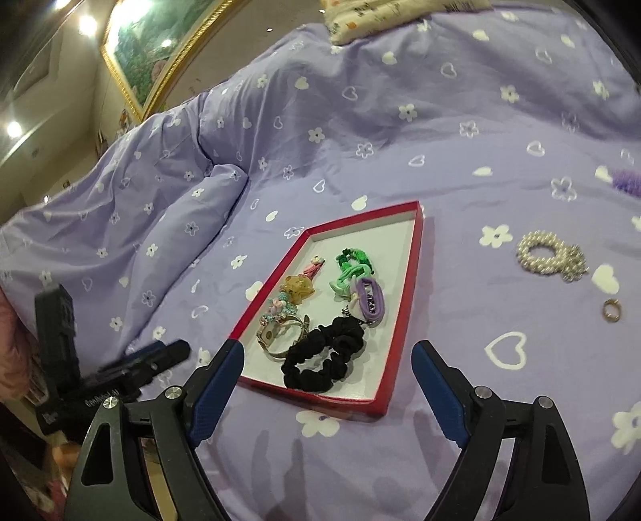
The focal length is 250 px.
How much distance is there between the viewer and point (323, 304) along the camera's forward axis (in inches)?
11.97

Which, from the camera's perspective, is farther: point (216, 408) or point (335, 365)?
point (335, 365)

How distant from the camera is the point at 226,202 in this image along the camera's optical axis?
75.6cm

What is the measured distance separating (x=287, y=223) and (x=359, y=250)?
0.26m

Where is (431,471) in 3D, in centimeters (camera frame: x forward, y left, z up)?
(10.6, -6.5, -12.1)

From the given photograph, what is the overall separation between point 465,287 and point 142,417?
0.843 feet

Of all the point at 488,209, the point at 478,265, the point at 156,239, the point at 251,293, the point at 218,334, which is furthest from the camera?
the point at 156,239

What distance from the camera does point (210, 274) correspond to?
0.56 meters

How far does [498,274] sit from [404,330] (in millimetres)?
115

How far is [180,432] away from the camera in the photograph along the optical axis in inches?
2.06

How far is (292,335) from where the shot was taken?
0.29m

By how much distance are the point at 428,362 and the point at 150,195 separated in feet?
3.21

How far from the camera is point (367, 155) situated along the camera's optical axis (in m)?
0.52

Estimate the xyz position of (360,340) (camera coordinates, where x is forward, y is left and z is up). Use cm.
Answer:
(21.2, -3.1, -5.8)

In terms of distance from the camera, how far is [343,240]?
1.324 ft

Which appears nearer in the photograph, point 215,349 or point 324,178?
point 215,349

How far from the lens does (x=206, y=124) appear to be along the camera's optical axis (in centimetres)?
73.4

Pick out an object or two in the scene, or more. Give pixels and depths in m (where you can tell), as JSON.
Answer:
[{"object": "metal watch", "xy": [280, 334], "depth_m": 0.296}, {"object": "small gold ring", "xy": [612, 309]}, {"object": "black scrunchie", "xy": [320, 356], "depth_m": 0.226}, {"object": "shallow red box", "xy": [402, 316], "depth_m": 0.203}, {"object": "duvet", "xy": [192, 224], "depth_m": 0.670}, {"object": "purple scrunchie", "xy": [627, 180]}]
